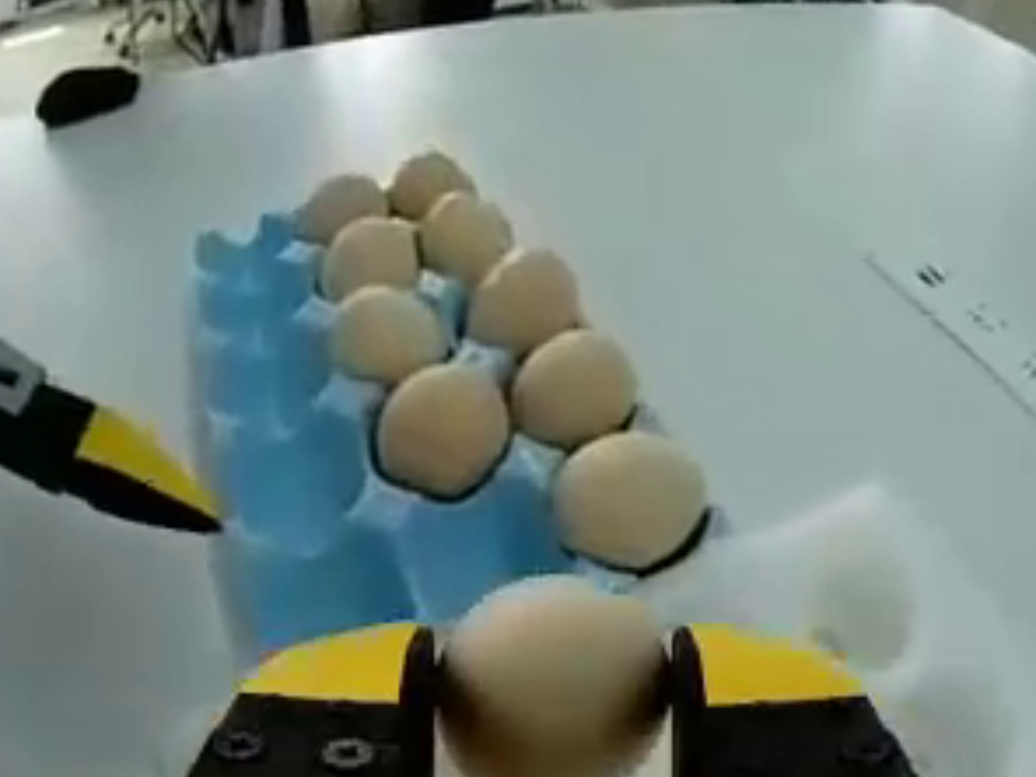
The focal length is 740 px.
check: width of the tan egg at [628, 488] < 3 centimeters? no
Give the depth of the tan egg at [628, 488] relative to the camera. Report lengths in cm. 20.5 centimeters
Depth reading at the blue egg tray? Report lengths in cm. 20.8 centimeters
